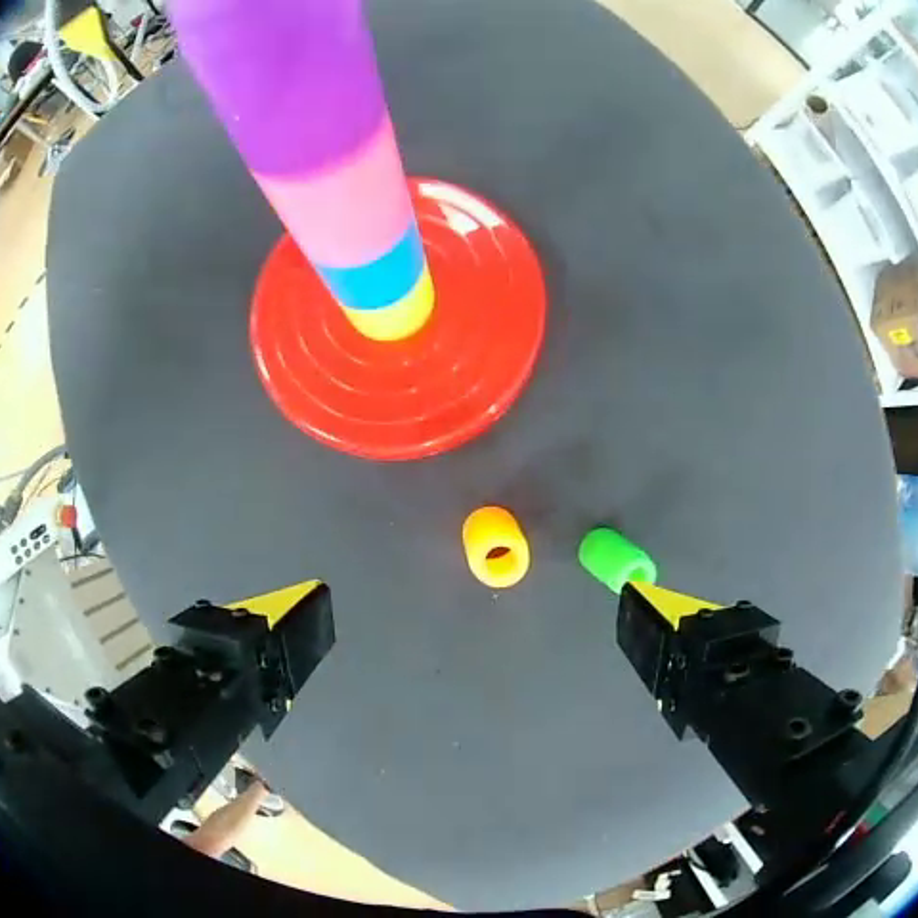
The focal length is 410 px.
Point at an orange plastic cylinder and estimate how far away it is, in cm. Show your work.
Position in the image: (496, 544)
Endpoints: (465, 547), (528, 547)
Size in the image = 528 - 465 = 63 px
Real size ≈ 2.8 cm
Depth = focal length * real size / size in the image = 410 * 2.8 / 63 = 18.2 cm
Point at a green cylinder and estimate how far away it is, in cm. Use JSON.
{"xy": [611, 555], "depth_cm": 20.1}
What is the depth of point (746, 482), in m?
0.243
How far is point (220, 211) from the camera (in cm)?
20.9
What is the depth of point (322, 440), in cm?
20.2
